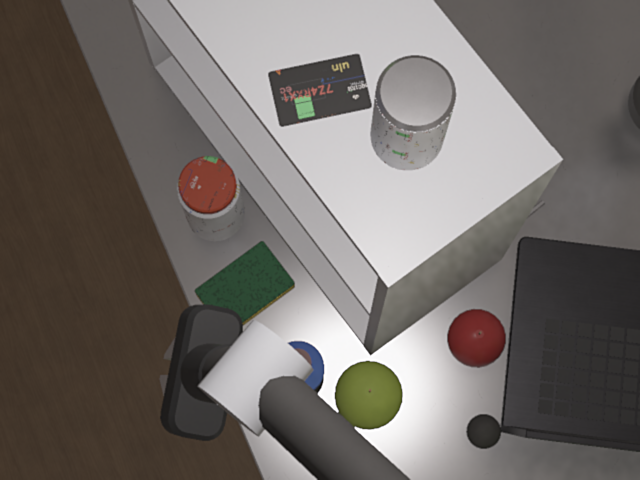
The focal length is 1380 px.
Which is further off, the ball at [483, 431] or the card at [319, 90]? Reply in plain English. Out of the ball at [483, 431] and the card at [319, 90], the one further from the camera is the ball.
What is the distance between the jar at [211, 198] and the card at [319, 90], measured point to point in m? Roughly is fine. Reply in plain English. The direct distance between the jar at [211, 198] and the card at [319, 90] works out to 0.3 m.
Can you tell how far the sponge at [248, 283] is from the camera in m? Roughly is fine. Reply in plain English. The z-distance from the camera to the sponge at [248, 283] is 1.6 m.
